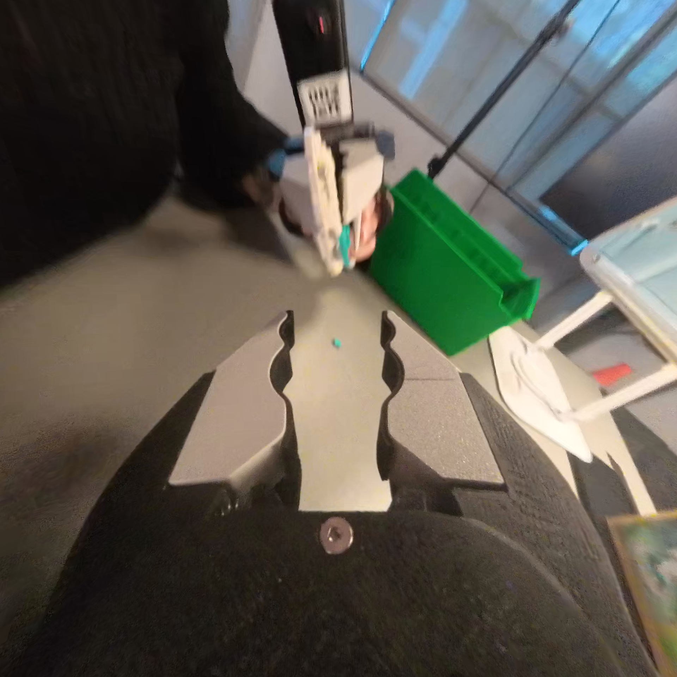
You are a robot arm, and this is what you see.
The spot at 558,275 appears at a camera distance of 2438 mm.
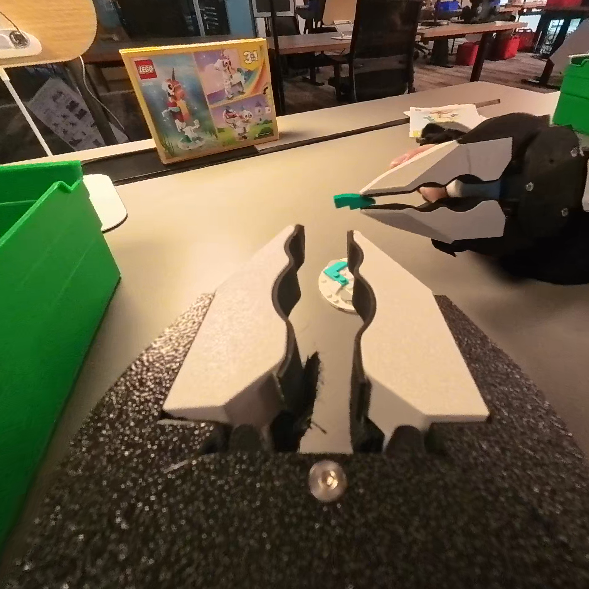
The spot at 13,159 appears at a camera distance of 2580 mm.
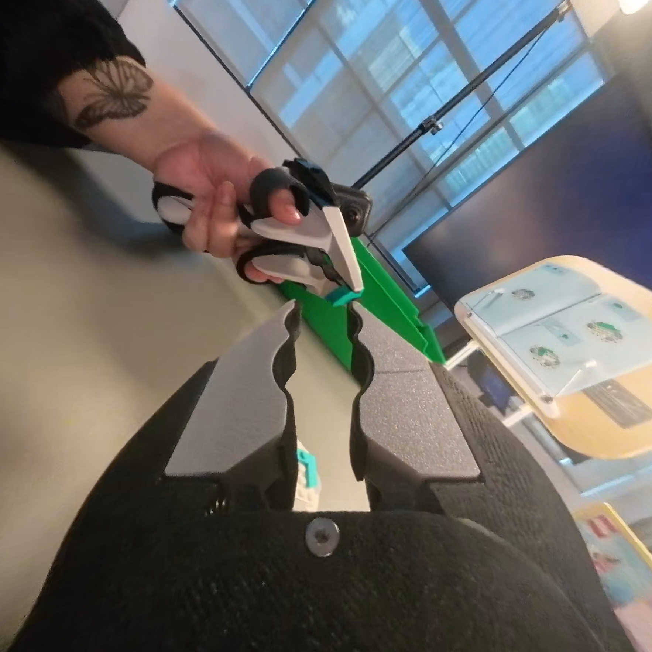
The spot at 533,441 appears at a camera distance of 3529 mm.
